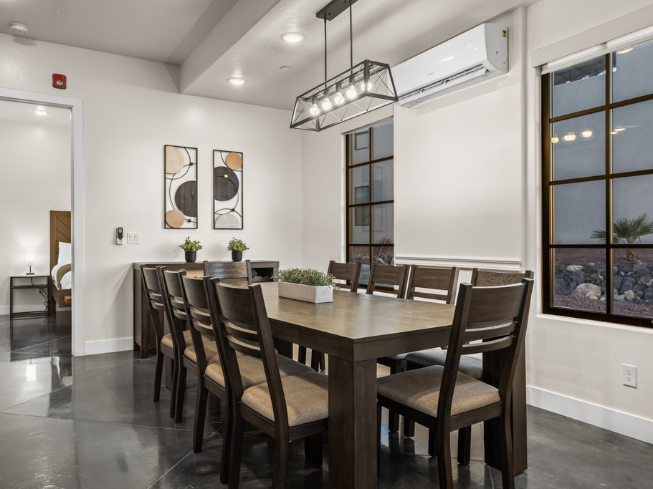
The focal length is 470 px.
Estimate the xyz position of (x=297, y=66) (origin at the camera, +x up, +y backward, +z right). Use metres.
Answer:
(1.57, -4.14, -0.26)

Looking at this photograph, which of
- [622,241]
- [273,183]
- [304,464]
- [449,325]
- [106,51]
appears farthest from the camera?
[273,183]

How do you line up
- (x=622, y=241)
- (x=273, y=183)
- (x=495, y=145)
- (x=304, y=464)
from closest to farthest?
(x=304, y=464) → (x=622, y=241) → (x=495, y=145) → (x=273, y=183)

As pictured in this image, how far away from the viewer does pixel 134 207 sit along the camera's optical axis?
470 centimetres

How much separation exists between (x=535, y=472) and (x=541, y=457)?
17 cm

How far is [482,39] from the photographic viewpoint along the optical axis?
3.00 m

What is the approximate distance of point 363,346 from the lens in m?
1.53

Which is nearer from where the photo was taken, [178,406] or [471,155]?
[178,406]

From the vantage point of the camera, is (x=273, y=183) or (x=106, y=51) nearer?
(x=106, y=51)

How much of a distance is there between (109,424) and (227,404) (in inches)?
45.8

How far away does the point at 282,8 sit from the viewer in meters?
3.06

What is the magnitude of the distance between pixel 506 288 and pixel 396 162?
2690mm

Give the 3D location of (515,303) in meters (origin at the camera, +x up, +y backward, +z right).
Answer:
(-0.22, -1.71, 0.69)

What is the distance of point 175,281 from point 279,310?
58 cm

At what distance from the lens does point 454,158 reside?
3576mm

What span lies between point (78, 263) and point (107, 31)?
208cm

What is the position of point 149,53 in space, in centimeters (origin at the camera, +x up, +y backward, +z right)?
(185, -458, -171)

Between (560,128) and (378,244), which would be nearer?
(560,128)

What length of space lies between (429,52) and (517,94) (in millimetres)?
743

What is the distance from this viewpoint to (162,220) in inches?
191

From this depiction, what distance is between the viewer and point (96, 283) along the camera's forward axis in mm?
4518

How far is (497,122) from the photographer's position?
3.21 m

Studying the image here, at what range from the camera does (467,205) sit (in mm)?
3453
